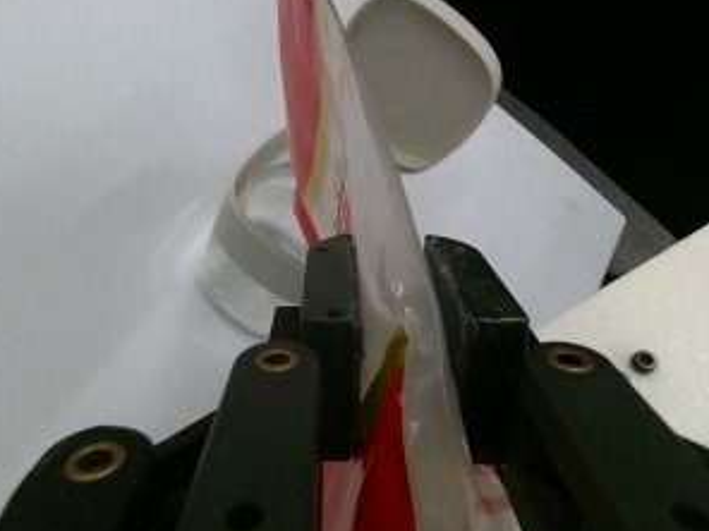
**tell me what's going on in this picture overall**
a black gripper has a shiny plastic packet with red, yellow and clear or whitish parts between its jaws. behind it, a clear round container with its pale lid flipped open sits on a white surface. the top right corner of the view is dark.

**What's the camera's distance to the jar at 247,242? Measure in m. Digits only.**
0.231

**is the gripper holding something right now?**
yes, there's a plastic packet between its jaws.

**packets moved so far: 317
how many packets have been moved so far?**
317 packets

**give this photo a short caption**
gripper holding a packet near an open container

